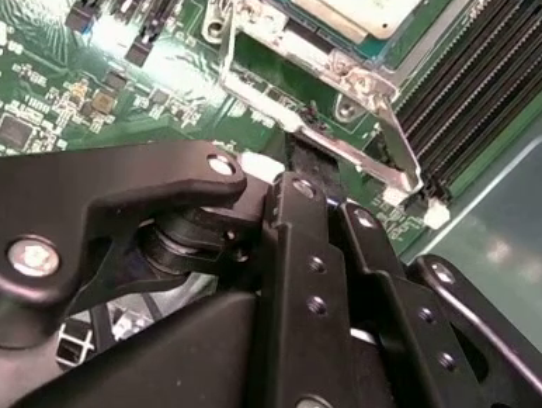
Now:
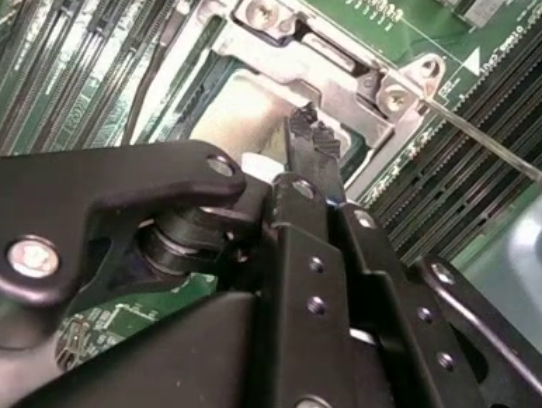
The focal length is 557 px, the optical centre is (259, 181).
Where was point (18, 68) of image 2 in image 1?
out of view
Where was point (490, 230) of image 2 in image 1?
out of view
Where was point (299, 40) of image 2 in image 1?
out of view
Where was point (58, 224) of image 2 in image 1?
on the gripper
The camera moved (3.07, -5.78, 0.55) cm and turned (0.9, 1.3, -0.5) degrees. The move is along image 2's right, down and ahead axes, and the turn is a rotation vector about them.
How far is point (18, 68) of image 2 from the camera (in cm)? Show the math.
Same point in image 1: out of view, so can't triangulate
Depth ≈ 15.6 cm
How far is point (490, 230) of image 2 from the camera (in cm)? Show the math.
Same point in image 1: out of view, so can't triangulate
Depth ≈ 19.3 cm
